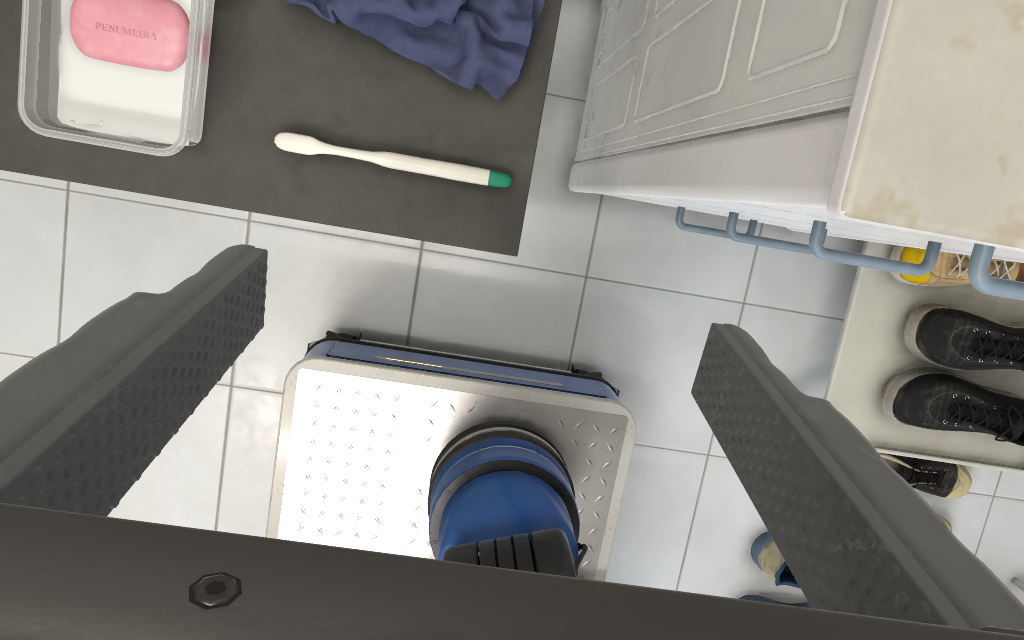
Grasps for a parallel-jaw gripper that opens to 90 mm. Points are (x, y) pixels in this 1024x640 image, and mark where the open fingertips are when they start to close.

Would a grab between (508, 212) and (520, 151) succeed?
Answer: No

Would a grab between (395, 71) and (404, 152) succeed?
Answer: No

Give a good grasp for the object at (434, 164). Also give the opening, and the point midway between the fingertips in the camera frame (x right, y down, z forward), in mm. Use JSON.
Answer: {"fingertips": [[393, 182], [400, 140]], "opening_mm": 34, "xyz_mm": [-93, -128, 569]}

